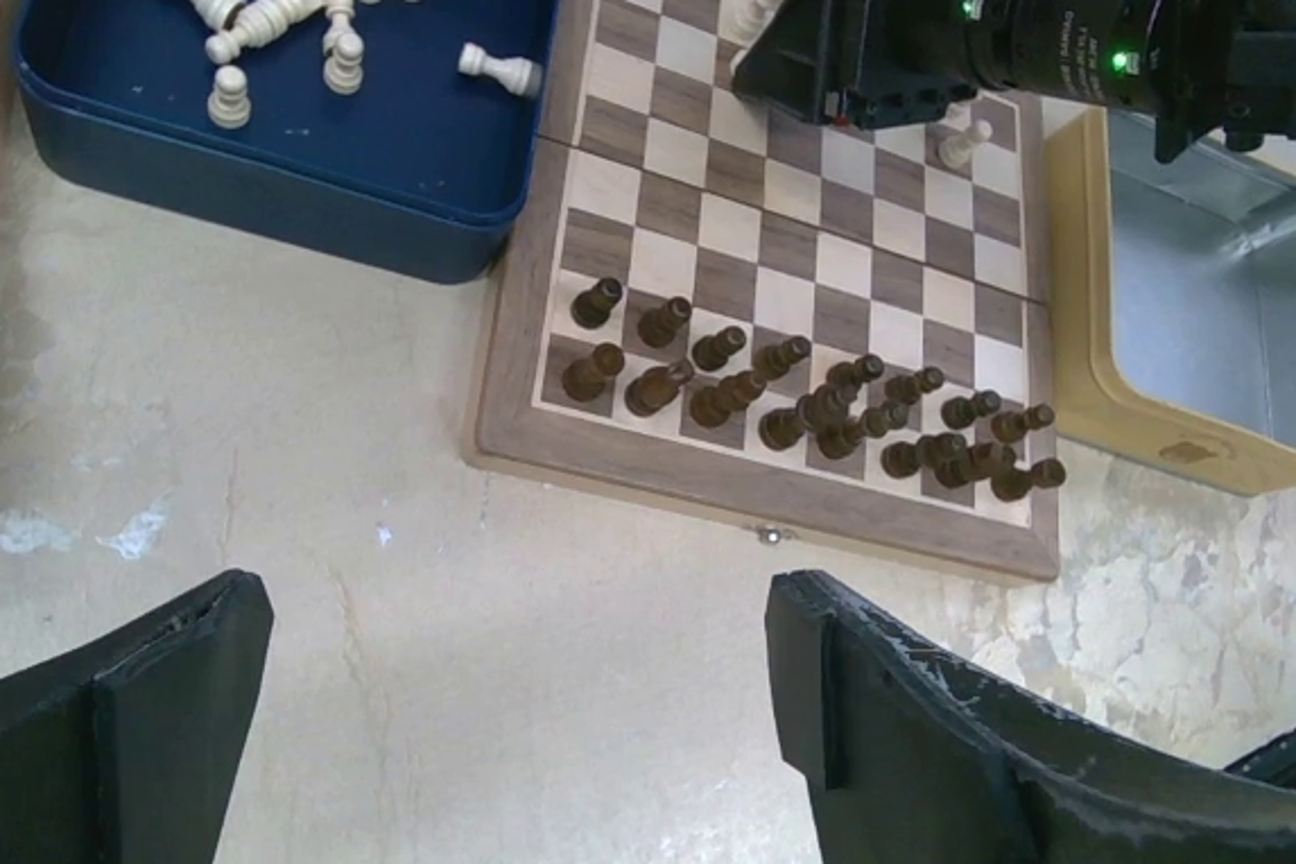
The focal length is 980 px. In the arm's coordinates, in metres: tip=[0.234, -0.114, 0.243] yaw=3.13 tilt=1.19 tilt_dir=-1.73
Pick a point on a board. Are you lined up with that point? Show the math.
Board: at (856, 247)
Going straight down, the gripper lands at: (339, 690)
Error right in the image ≈ 0.224 m
Error up in the image ≈ 0.209 m
Image right, in the arm's axes = (cos(yaw), sin(yaw)) = (cos(3.13), sin(3.13)) = (-1.000, 0.012)
Image up, in the arm's axes = (-sin(yaw), cos(yaw)) = (-0.012, -1.000)
Move = error right × image right + error up × image up = 0.224 × (-1.000, 0.012) + 0.209 × (-0.012, -1.000) = (-0.227, -0.206) m
Target = tip + move = (0.234, -0.114) + (-0.227, -0.206) = (0.007, -0.320) m
Length of the move = √((-0.227)² + (-0.206)²) = 0.307 m
Lined up (within 0.02 m)? 0.307 ≥ 0.02, so no
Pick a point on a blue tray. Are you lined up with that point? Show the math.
Blue tray: at (435, 141)
Going straight down, the gripper lands at: (339, 690)
Error right in the image ≈ 0.022 m
Error up in the image ≈ 0.234 m
Image right, in the arm's axes = (cos(yaw), sin(yaw)) = (cos(3.13), sin(3.13)) = (-1.000, 0.012)
Image up, in the arm's axes = (-sin(yaw), cos(yaw)) = (-0.012, -1.000)
Move = error right × image right + error up × image up = 0.022 × (-1.000, 0.012) + 0.234 × (-0.012, -1.000) = (-0.025, -0.234) m
Target = tip + move = (0.234, -0.114) + (-0.025, -0.234) = (0.209, -0.348) m
Length of the move = √((-0.025)² + (-0.234)²) = 0.235 m
Lined up (within 0.02 m)? 0.235 ≥ 0.02, so no
